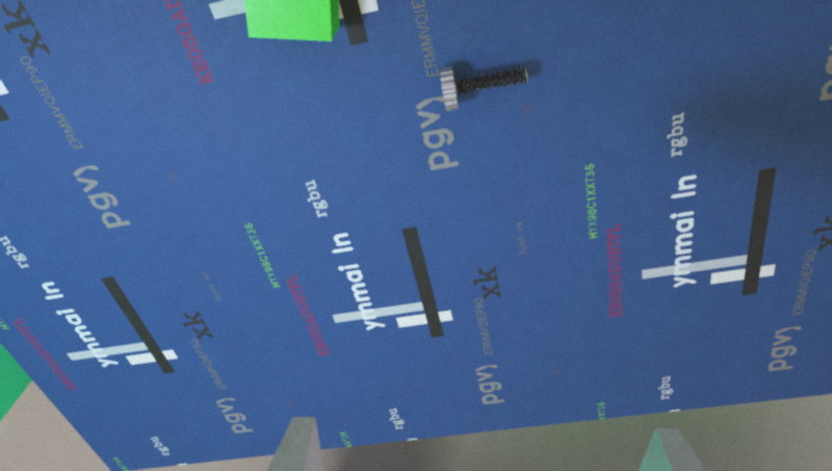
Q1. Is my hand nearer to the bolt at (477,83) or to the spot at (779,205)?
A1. bolt at (477,83)

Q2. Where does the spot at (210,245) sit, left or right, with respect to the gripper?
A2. left

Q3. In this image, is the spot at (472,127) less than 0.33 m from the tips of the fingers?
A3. Yes.

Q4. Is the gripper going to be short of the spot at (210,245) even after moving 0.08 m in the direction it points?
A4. Yes.

